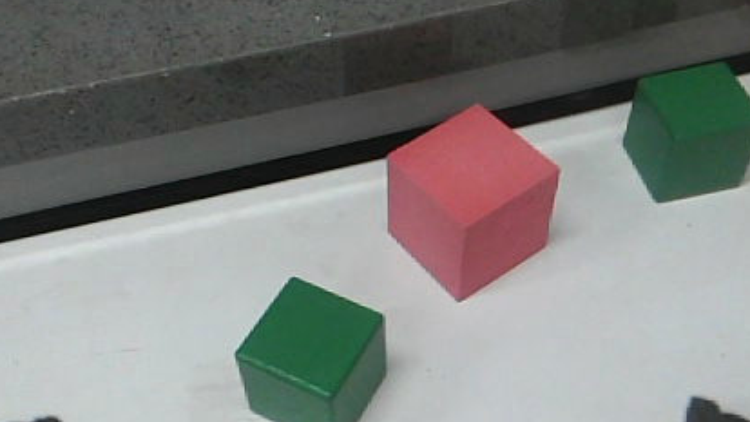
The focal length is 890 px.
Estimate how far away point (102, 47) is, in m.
0.441
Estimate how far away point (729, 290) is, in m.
0.449
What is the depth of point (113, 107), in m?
0.437
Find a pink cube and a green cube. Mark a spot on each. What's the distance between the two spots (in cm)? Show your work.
Pink cube: at (473, 198), depth ≈ 41.8 cm
Green cube: at (316, 359), depth ≈ 37.9 cm
Difference across the image ≈ 10.2 cm
Depth difference = 41.8 - 37.9 = 3.9 cm
Straight-line distance = sqrt(difference across the image^2 + depth difference^2) = sqrt(10.2^2 + 3.9^2) = 10.9 cm
